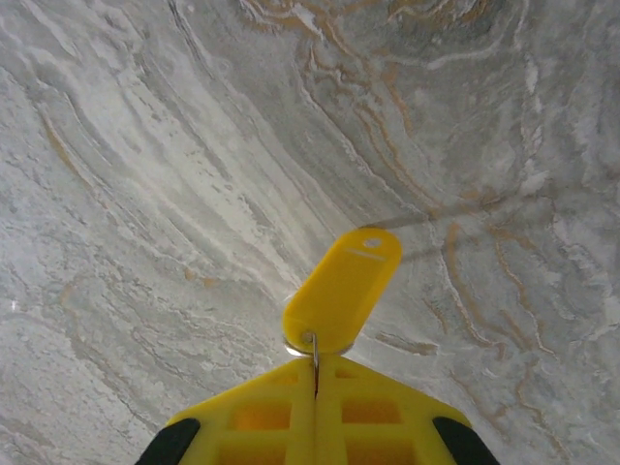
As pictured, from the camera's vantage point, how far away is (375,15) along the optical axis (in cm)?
10.3

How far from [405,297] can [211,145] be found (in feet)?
0.275

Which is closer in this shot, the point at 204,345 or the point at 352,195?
the point at 352,195

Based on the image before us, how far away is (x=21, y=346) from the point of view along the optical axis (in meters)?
0.150

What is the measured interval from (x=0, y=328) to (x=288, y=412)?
0.461 feet

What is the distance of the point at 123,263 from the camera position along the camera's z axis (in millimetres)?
134

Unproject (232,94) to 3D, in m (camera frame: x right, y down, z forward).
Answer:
(-0.023, -0.041, 0.112)

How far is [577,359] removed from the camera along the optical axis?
142 millimetres

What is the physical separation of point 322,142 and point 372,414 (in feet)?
0.252

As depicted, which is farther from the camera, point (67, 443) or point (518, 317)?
point (67, 443)

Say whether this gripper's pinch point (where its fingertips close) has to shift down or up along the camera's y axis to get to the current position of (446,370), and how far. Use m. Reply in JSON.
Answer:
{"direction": "down", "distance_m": 0.018}

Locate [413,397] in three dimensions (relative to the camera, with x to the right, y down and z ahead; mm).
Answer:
(19, 31, 70)

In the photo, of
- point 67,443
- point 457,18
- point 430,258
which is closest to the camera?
point 457,18

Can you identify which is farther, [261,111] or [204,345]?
[204,345]

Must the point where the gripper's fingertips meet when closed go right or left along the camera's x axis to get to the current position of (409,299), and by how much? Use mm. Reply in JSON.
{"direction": "right", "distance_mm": 34}

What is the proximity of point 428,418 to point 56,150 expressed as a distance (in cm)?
13.0

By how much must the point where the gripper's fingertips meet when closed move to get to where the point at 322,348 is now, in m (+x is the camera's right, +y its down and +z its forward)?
(0.002, -0.004, 0.009)

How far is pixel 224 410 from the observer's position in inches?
2.65

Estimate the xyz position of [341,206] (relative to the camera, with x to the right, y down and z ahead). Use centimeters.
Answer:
(1.0, -0.9, 12.3)

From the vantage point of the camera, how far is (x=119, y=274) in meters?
0.136

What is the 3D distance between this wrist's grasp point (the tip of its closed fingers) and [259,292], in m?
0.050

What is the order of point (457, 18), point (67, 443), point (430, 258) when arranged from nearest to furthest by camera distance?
point (457, 18) < point (430, 258) < point (67, 443)

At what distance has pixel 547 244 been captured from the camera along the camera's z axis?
0.413ft

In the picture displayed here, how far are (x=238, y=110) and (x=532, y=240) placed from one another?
10.4cm

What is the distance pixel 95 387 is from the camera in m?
0.157

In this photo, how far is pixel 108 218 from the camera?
12.8 centimetres

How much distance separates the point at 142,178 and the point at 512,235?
4.85 inches
